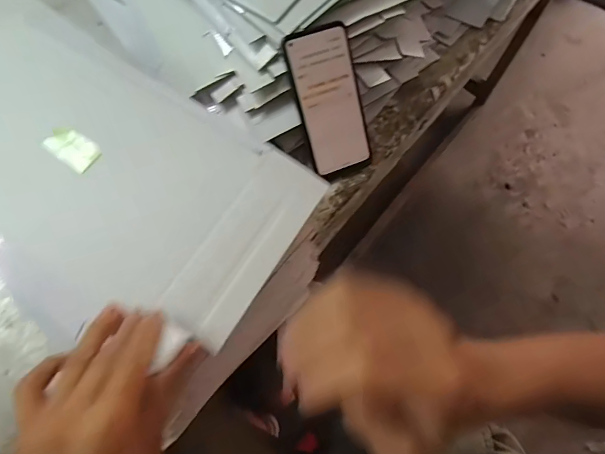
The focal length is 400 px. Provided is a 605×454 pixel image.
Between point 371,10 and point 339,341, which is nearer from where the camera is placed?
point 339,341

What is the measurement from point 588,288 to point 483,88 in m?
0.67

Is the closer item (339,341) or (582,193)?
(339,341)

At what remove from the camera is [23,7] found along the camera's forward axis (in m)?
0.39

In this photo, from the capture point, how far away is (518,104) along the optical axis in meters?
1.38

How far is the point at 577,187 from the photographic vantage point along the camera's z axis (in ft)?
4.14

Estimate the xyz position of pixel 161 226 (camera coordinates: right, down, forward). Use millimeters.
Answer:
(-133, 0, 378)

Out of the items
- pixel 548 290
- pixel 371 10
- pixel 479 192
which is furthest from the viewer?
pixel 479 192

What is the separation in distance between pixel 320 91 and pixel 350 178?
0.11 metres

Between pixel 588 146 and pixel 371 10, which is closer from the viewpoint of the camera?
pixel 371 10

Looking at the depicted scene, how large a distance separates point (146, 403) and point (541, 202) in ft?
4.35

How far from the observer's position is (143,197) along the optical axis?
0.38m

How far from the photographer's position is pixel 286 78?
43.9cm

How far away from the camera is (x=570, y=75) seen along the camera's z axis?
1.45 metres

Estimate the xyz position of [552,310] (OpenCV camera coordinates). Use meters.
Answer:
(0.705, 0.235, 1.131)

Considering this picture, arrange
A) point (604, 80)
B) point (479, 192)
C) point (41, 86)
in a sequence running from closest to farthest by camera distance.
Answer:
point (41, 86), point (479, 192), point (604, 80)

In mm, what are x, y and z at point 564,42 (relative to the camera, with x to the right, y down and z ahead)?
(960, -677, 1468)

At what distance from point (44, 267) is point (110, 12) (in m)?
0.41

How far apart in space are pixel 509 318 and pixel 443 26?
0.92 metres

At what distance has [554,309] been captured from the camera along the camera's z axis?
1132 mm

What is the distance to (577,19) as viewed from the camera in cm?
146.2

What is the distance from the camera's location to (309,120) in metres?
0.45

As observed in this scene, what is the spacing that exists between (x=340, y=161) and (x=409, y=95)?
0.501ft
